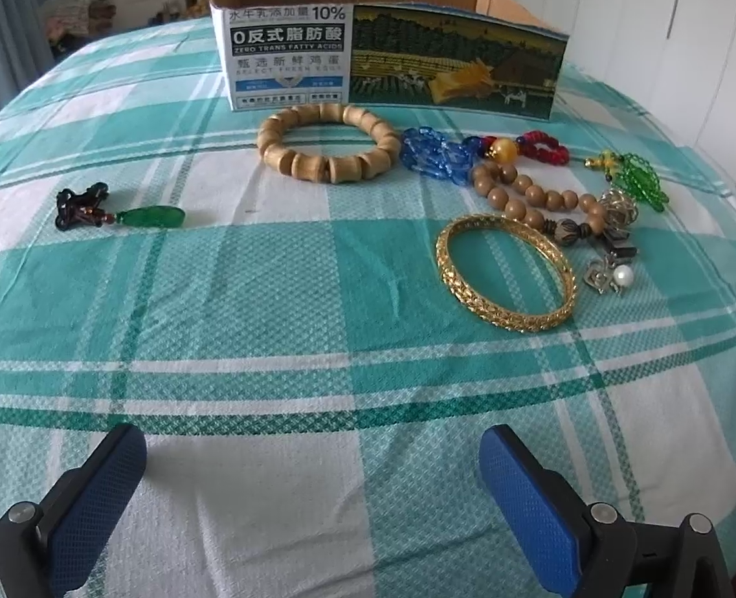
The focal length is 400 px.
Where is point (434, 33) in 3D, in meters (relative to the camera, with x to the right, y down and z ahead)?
(0.054, -0.187, 0.236)

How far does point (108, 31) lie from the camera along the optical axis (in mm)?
1588

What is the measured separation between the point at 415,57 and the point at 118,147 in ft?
0.715

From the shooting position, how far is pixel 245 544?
0.089 m

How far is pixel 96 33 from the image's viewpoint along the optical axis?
149.0cm

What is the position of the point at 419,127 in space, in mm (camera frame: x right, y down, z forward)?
(37, -112, 245)

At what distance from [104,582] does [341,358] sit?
0.105 meters

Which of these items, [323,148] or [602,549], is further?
[323,148]

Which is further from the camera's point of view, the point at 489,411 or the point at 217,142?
the point at 217,142

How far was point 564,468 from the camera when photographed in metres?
0.113

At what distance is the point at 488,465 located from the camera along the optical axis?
105 millimetres

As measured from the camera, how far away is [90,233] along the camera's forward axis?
15.9 cm

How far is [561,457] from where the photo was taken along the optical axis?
11.6 centimetres

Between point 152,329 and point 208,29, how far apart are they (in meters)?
0.570

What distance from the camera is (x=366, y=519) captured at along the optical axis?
9.9 centimetres

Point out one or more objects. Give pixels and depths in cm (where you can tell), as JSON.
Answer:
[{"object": "pearl charm", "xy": [619, 276], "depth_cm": 17.2}, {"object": "wooden bracelet", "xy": [327, 142]}, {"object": "gold bangle", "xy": [507, 279]}, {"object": "open cardboard box", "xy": [388, 55], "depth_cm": 24.7}, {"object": "bed", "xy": [249, 298], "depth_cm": 14.4}, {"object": "green pendant", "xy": [158, 217], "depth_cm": 16.4}]

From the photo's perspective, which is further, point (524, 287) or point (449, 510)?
point (524, 287)

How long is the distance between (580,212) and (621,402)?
125mm
